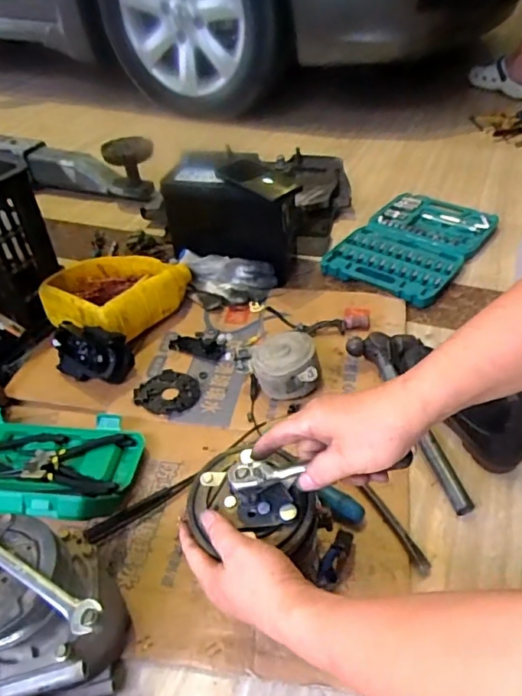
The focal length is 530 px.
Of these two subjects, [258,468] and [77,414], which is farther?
[77,414]

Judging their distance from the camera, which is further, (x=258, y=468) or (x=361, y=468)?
(x=258, y=468)

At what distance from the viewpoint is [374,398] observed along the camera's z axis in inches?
15.48

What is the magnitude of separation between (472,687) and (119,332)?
2.453 feet

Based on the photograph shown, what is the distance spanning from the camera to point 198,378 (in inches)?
34.68

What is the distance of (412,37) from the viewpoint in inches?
64.02

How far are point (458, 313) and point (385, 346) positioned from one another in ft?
0.766

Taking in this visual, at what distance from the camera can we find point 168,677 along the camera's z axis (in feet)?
1.816

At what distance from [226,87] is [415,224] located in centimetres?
87.9

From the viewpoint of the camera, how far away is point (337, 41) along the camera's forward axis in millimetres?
1563

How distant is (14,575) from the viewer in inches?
17.02

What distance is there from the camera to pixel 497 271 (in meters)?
1.117

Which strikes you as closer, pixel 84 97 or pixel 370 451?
pixel 370 451

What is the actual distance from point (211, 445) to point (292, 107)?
1507 mm

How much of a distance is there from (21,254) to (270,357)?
0.455 m

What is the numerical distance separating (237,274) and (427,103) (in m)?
1.417

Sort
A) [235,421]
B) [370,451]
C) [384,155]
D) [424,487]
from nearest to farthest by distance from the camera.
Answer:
1. [370,451]
2. [424,487]
3. [235,421]
4. [384,155]

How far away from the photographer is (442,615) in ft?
0.883

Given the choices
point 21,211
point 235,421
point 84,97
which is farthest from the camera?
point 84,97

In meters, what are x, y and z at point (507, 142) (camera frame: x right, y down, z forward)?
(0.800, -0.664, 1.731)

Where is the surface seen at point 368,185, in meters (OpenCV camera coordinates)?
(0.306, -0.456, 1.523)

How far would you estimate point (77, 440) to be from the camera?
774 mm

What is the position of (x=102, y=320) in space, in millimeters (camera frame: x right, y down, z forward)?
(-250, -41, 872)
